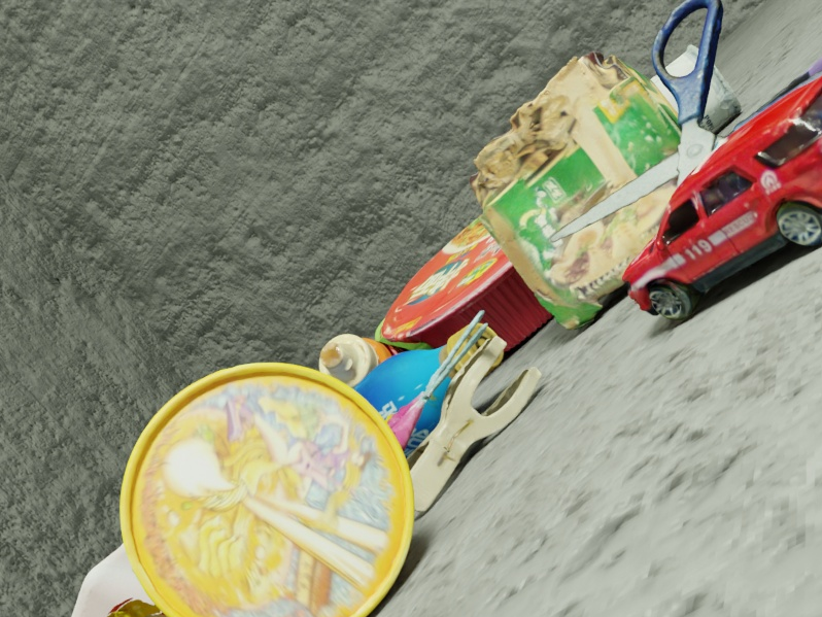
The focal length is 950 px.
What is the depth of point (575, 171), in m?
0.494
